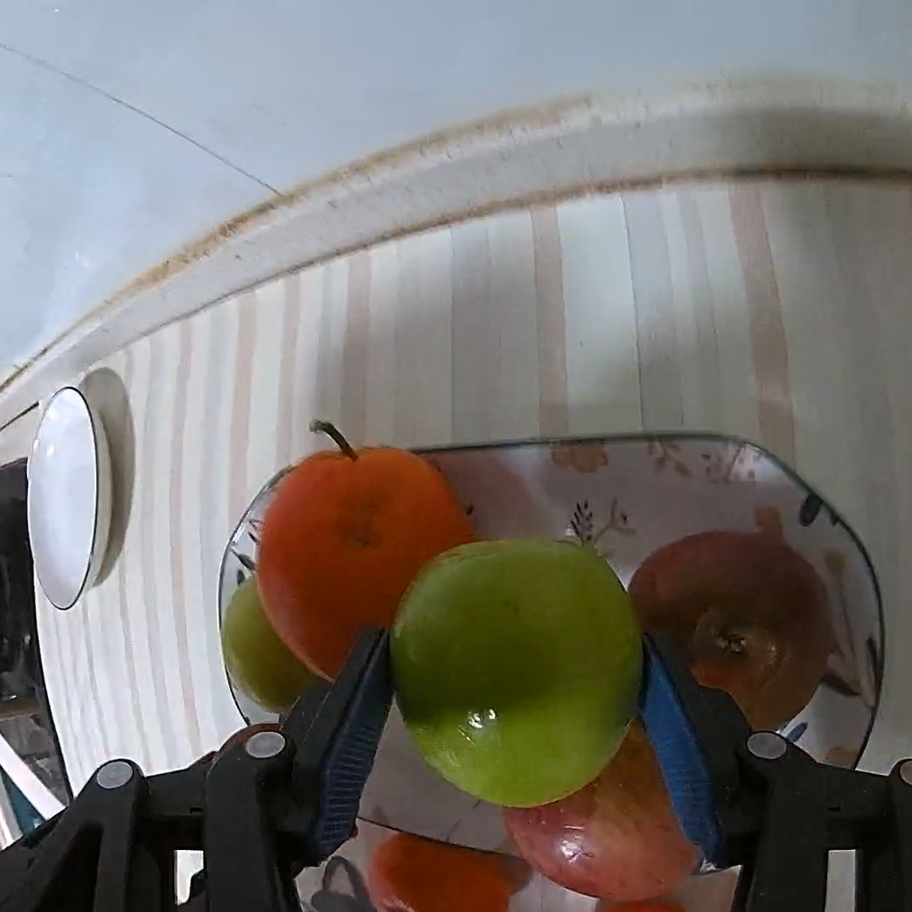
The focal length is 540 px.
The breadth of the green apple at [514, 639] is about 5.1 cm.
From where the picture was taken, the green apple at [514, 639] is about 9.9 cm away.
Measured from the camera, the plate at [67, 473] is 34.1 cm away.
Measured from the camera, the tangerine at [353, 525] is 14.9 cm away.
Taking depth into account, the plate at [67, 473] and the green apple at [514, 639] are 44.8 cm apart.
